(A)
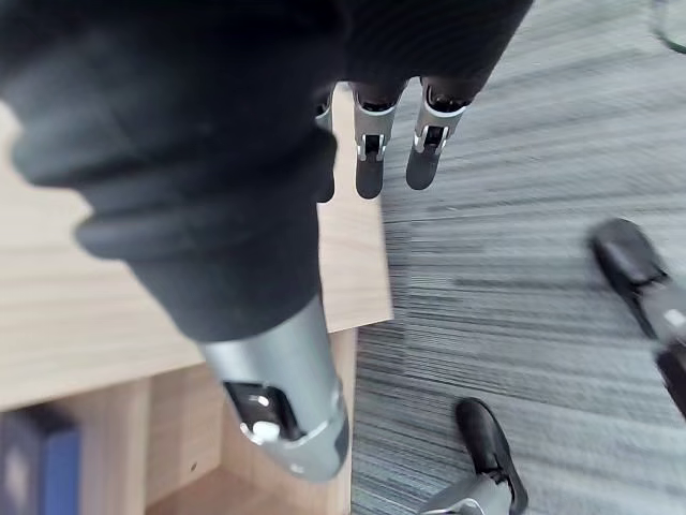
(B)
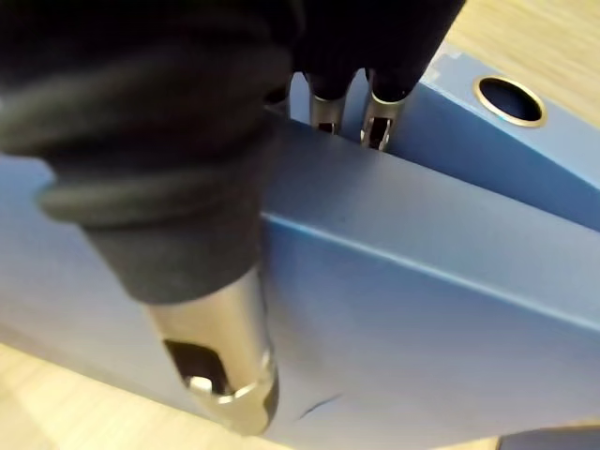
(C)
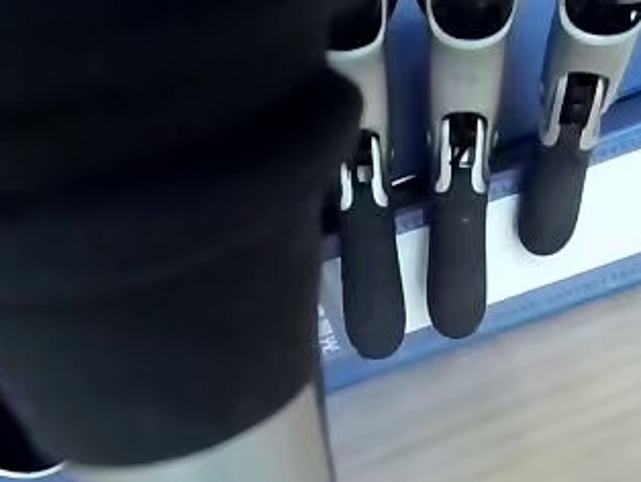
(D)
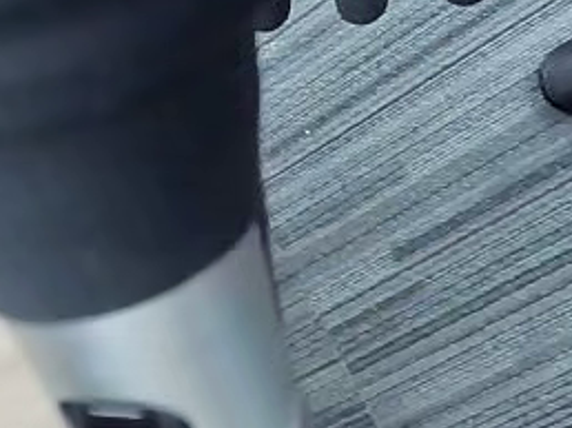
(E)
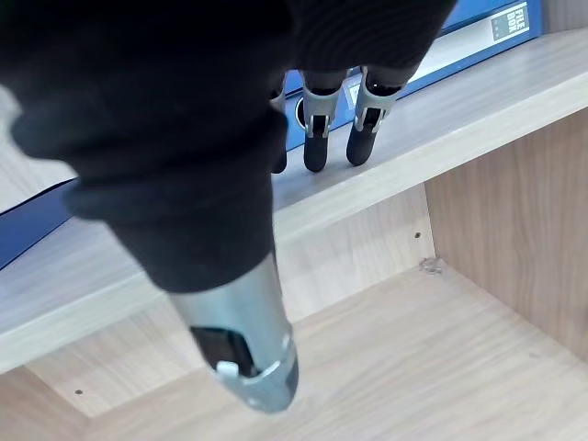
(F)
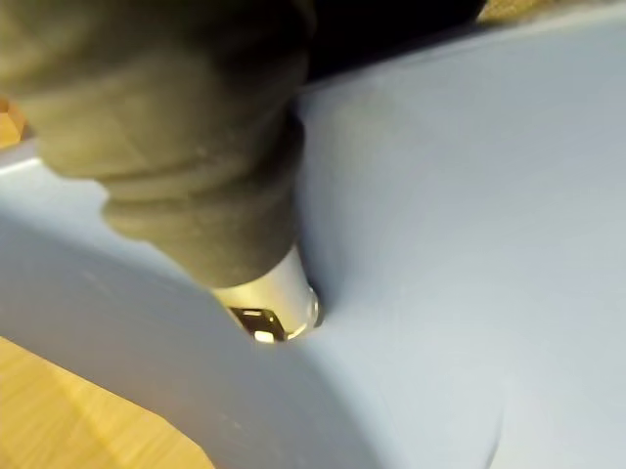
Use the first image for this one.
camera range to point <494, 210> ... 24.0 in
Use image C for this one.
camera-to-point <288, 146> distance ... 1.9 in
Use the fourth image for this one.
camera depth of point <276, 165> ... 25.8 in
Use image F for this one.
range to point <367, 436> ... 4.8 in
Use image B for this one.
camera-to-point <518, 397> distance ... 4.2 in
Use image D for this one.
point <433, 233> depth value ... 24.0 in
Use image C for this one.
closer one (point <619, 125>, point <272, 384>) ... point <272, 384>
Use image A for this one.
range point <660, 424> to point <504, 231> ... 14.4 in
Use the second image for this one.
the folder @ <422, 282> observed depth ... 3.2 in
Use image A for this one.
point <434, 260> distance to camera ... 26.3 in
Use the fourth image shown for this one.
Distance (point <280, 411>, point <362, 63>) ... 22.6 in
